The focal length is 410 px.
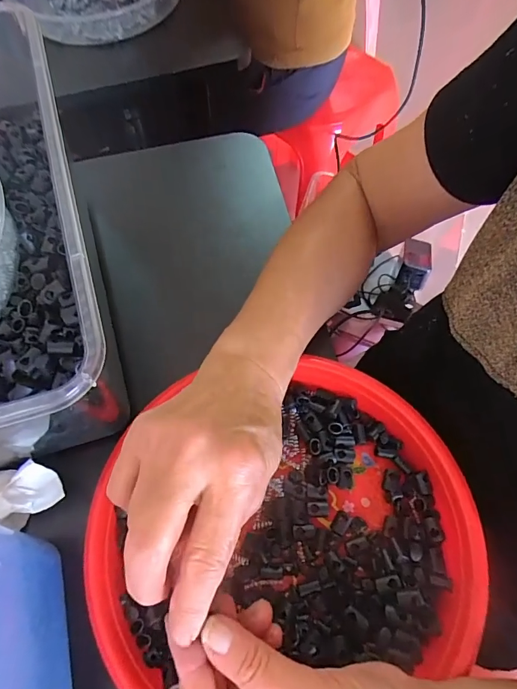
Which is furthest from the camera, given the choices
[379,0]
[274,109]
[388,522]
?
[379,0]

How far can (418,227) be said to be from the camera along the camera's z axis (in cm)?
34.6

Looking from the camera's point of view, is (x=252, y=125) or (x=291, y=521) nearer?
(x=291, y=521)

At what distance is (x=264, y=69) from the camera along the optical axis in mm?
711

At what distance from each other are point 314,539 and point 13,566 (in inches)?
6.91

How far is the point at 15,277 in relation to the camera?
26.0 centimetres

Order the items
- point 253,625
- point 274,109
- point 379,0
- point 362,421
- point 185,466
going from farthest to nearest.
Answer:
point 379,0 > point 274,109 > point 362,421 > point 253,625 > point 185,466

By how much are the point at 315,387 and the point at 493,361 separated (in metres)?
0.12

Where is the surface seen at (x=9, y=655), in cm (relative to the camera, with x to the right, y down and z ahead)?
(-11.6, 14.6, 17.6)

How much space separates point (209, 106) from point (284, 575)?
2.219 feet

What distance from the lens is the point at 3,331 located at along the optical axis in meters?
0.24

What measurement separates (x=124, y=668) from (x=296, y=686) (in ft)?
0.36

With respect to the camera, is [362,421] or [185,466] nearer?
[185,466]

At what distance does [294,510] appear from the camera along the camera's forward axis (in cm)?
26.9

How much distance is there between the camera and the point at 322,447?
0.28m

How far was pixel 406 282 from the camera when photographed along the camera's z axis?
2.615 ft

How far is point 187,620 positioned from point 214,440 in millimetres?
80

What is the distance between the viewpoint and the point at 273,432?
0.21 meters

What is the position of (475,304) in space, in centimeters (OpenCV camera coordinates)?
(14.4, -2.5, 28.0)

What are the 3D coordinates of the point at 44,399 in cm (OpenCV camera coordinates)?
(-9.0, 2.4, 16.5)

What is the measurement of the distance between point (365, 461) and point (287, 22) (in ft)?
2.45

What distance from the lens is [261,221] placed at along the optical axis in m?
0.54
